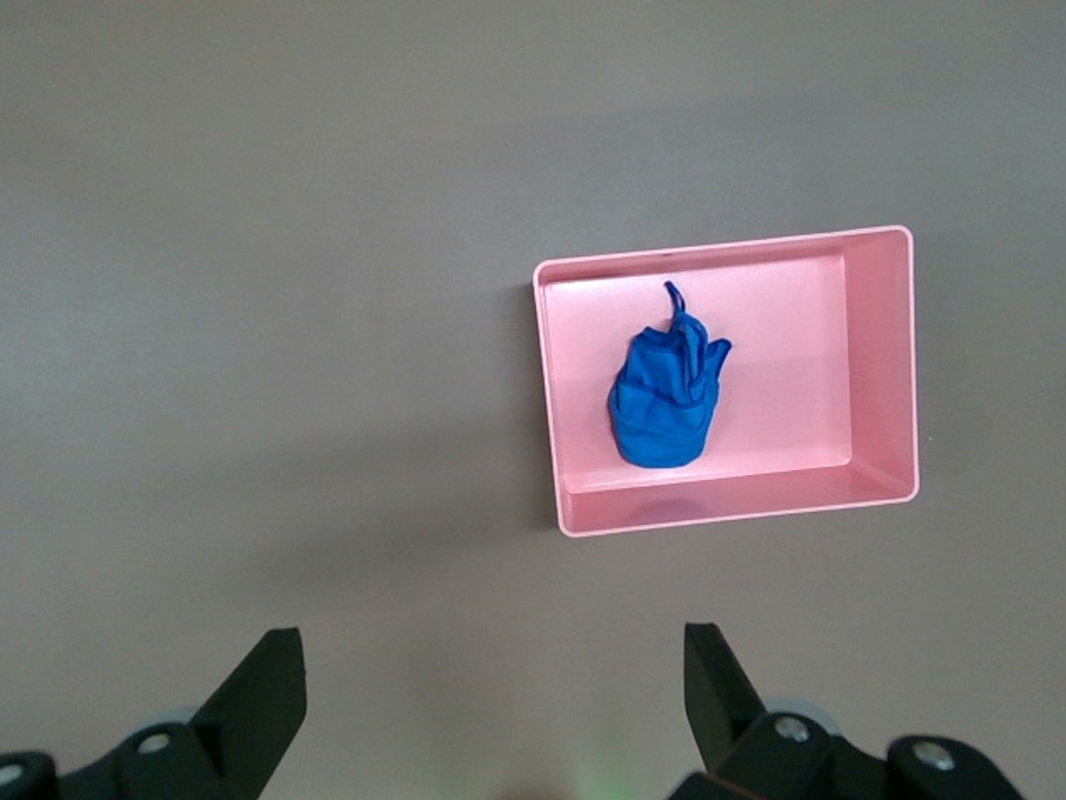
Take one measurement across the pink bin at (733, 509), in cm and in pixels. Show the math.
Actual span ≈ 33.3 cm
Edges: (546, 400), (914, 361)
Span in pixels = √((914 − 546)² + (400 − 361)²) = 370 px
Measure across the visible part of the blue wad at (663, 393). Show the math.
Actual span ≈ 16.0 cm
Edges: (644, 468), (686, 310)
Span in pixels = √((686 − 644)² + (468 − 310)²) = 163 px
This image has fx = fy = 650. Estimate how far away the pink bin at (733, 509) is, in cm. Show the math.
Distance from the camera = focal length × actual span ÷ span in pixels = 650 × 33.3 ÷ 370 = 58.5 cm
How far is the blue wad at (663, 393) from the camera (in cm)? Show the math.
Distance from the camera = focal length × actual span ÷ span in pixels = 650 × 16.0 ÷ 163 = 63.8 cm
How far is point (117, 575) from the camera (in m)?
0.67
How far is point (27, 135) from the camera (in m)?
0.61
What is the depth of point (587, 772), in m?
0.71
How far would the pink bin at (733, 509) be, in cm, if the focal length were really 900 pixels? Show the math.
Distance from the camera = focal length × actual span ÷ span in pixels = 900 × 33.3 ÷ 370 = 81.0 cm
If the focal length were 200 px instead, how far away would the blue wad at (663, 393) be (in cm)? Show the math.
Distance from the camera = focal length × actual span ÷ span in pixels = 200 × 16.0 ÷ 163 = 19.6 cm
